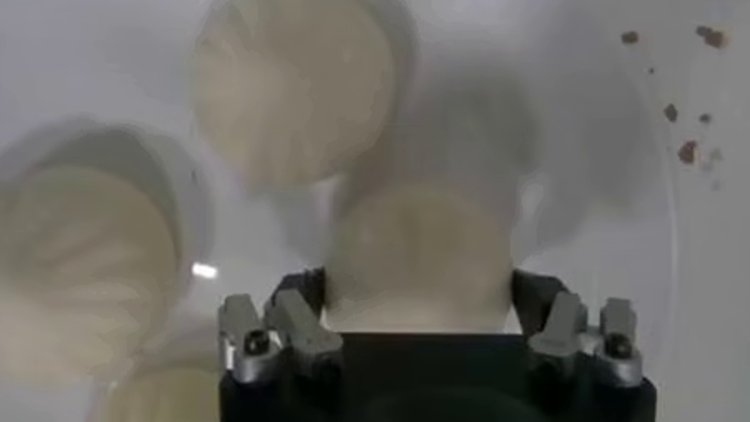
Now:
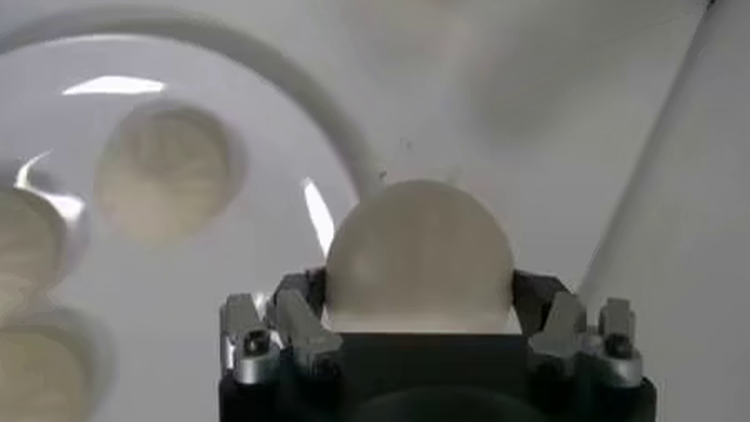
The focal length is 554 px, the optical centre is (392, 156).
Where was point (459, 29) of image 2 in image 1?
out of view
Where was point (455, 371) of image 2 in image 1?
on the gripper
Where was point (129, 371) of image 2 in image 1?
hidden
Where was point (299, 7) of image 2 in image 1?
out of view
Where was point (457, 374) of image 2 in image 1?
on the gripper
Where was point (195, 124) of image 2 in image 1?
out of view
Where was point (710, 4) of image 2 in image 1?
out of view
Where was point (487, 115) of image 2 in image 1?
out of view
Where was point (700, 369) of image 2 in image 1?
out of view
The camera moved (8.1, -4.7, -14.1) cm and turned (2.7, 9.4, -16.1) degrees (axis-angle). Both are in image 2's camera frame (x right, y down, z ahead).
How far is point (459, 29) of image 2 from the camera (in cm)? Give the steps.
Same point in image 1: out of view, so can't triangulate
Estimated depth ≈ 43.0 cm
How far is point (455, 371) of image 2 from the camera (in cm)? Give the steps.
Same point in image 1: it moves with the camera, so can't triangulate
Estimated depth ≈ 15.0 cm
